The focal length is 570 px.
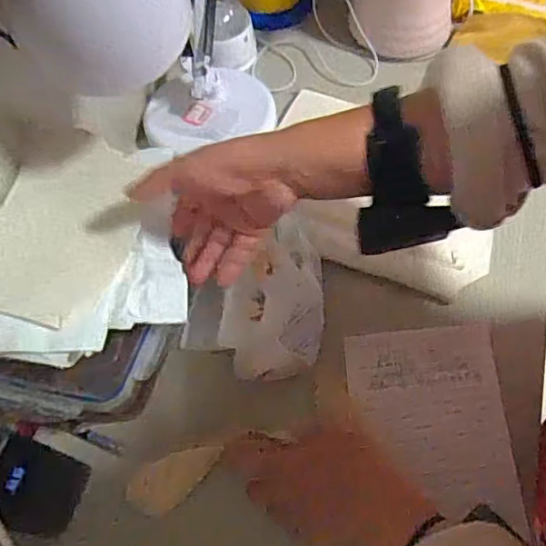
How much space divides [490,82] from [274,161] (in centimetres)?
15.9

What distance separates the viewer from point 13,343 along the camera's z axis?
456mm

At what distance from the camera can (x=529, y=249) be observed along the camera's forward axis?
1.755 feet

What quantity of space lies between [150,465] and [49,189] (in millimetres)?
239

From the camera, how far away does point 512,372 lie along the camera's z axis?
0.499 meters

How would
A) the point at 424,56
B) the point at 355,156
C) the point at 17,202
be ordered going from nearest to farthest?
the point at 355,156 < the point at 17,202 < the point at 424,56

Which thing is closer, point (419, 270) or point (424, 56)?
point (419, 270)

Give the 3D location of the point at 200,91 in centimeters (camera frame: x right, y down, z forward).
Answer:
(-7.2, -19.9, 64.1)

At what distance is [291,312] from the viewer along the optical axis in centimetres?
49.6

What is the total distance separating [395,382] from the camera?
0.516m

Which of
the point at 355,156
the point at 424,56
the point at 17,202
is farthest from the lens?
the point at 424,56

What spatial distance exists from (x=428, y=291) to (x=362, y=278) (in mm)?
68

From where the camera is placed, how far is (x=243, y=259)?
464mm

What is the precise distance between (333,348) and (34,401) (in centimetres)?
23.4

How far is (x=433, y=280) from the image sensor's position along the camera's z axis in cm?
55.5

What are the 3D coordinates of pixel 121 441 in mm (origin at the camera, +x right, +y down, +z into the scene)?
(-118, 140, 532)

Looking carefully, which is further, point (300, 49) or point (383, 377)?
point (300, 49)

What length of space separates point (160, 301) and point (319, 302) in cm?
12.7

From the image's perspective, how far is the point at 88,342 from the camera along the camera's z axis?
17.76 inches

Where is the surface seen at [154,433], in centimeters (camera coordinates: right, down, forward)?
(-9.1, 13.4, 52.8)

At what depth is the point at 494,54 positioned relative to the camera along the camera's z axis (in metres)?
0.701

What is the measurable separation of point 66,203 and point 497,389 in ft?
1.310

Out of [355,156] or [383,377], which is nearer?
[355,156]
